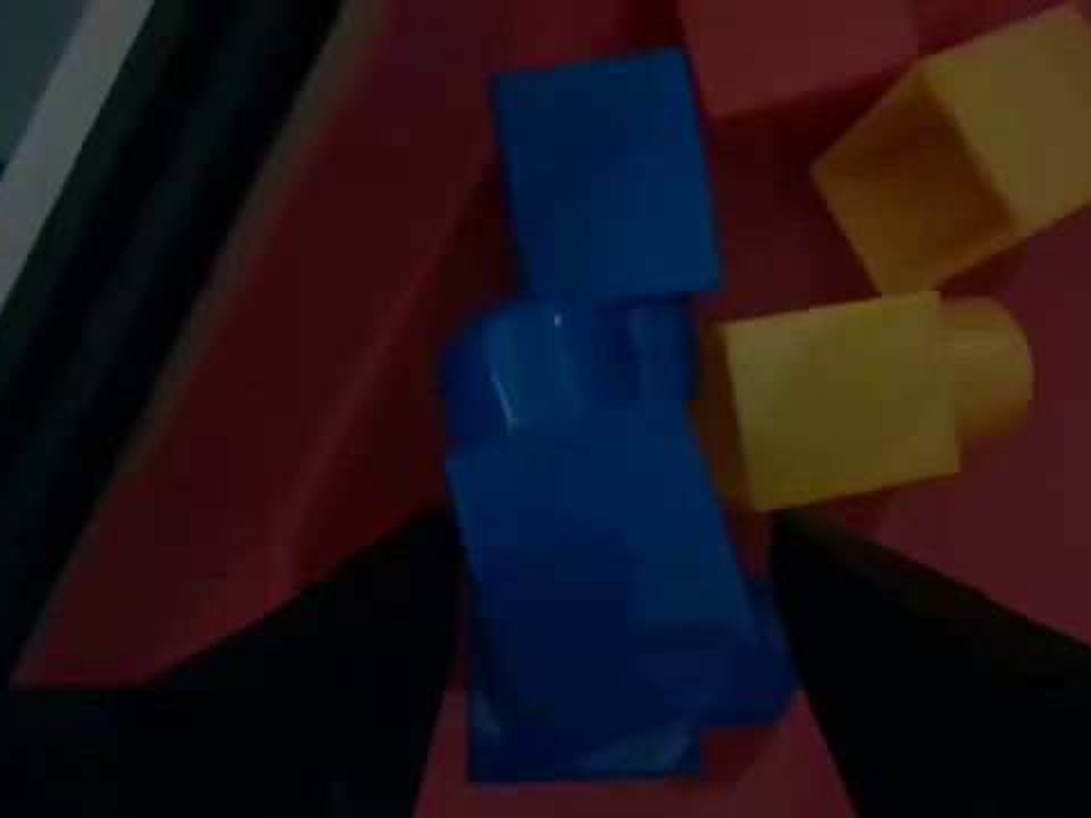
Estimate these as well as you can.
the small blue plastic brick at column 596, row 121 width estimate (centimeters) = 3.0
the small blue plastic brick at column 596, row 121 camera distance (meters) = 0.110
